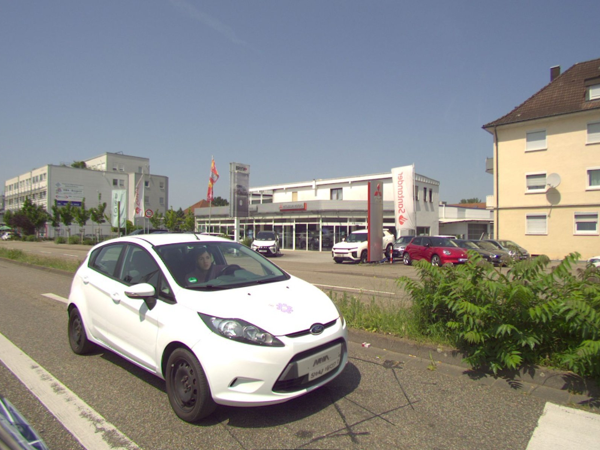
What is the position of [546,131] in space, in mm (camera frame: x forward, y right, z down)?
(25238, 16669, -6127)

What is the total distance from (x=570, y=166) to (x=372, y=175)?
14577 mm

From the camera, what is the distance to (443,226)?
43.7m

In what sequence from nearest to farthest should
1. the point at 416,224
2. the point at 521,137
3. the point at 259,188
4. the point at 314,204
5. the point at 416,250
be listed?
the point at 416,250, the point at 416,224, the point at 521,137, the point at 314,204, the point at 259,188

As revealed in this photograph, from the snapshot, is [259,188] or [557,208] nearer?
[557,208]

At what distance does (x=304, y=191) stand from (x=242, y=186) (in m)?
13.9

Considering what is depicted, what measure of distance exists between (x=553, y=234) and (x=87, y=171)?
81534 millimetres

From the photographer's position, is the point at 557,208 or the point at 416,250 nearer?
the point at 416,250

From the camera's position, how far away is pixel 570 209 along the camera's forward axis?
24.3 m

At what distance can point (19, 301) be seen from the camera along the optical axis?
821 centimetres

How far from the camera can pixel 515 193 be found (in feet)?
86.8

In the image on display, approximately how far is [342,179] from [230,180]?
13299 mm

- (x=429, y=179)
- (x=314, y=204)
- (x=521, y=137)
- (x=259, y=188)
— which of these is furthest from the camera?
(x=259, y=188)

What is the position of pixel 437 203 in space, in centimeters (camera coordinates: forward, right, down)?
(3796, 1401, -218)

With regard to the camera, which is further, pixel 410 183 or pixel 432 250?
pixel 410 183

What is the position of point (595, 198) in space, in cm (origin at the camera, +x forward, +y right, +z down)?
(2337, 1855, -161)

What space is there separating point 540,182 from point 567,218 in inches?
113

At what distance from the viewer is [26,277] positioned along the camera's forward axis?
41.5ft

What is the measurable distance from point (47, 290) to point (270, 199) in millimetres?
40713

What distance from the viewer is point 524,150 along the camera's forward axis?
85.7 ft

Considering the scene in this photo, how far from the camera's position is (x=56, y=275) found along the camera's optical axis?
12924mm

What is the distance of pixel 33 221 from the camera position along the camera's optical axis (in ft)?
190

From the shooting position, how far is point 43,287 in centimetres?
1025
